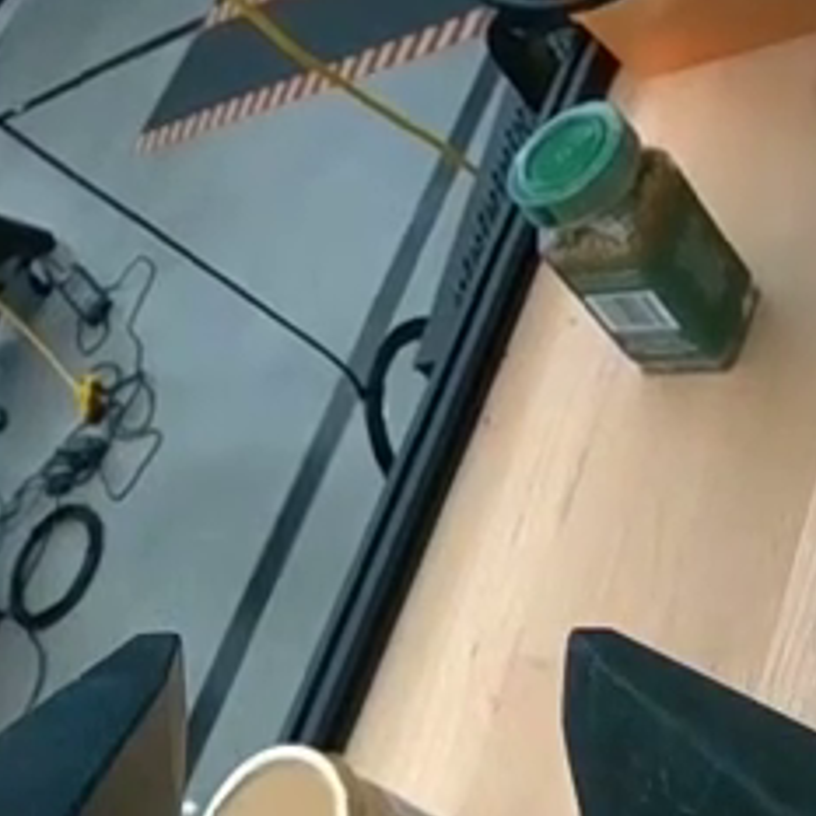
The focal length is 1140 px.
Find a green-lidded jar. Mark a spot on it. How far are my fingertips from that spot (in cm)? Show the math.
Where the fingertips would meet: at (363, 689), depth ≈ 11.0 cm
Green-lidded jar: at (642, 253), depth ≈ 39.4 cm
Ahead = object depth - fingertip depth = 39.4 - 11.0 = 28.4 cm
Right of the fingertips ≈ 12.4 cm
Down from the fingertips ≈ -10.1 cm
Total distance = √(ahead² + right² + down²) = √(28.4² + 12.4² + (-10.1)²) = 32.6 cm
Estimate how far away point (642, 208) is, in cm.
38.8
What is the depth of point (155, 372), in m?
2.604
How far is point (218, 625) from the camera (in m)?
1.974
